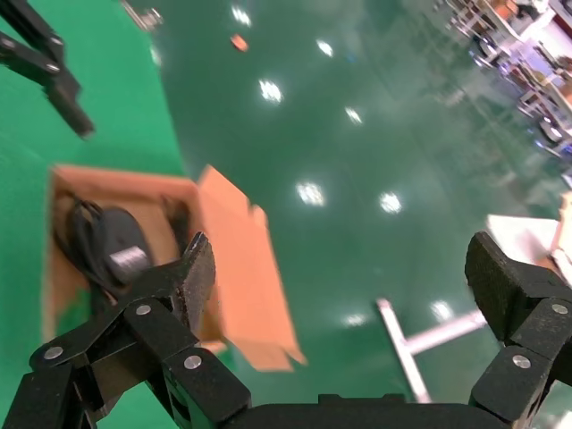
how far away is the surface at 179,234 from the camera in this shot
I'd say 57.7 cm.
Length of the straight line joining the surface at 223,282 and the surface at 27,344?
~24.4 cm
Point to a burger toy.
I'd need a view that shows the burger toy, and this one doesn't.
